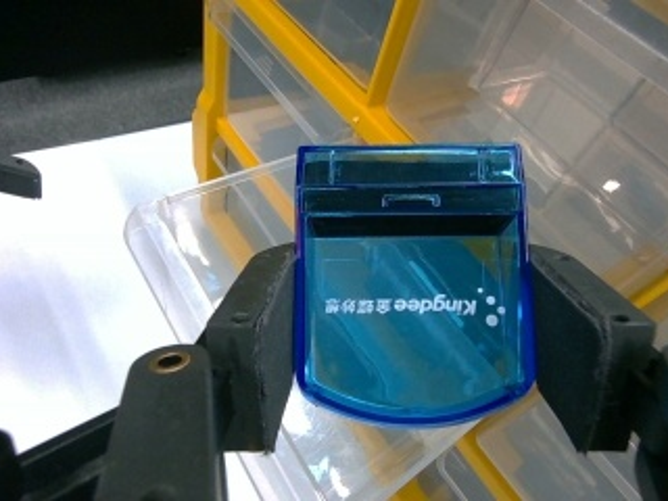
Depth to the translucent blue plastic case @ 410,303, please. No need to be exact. Depth: 9cm.
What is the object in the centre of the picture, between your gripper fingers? A translucent blue plastic case
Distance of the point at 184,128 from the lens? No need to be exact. 46cm from the camera.
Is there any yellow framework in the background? Yes, there is a yellow frame around the clear plastic parts behind.
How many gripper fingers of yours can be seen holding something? Two gripper fingers are visible.
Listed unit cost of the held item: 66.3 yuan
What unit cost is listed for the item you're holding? The listed unit cost is 66.3 yuan.
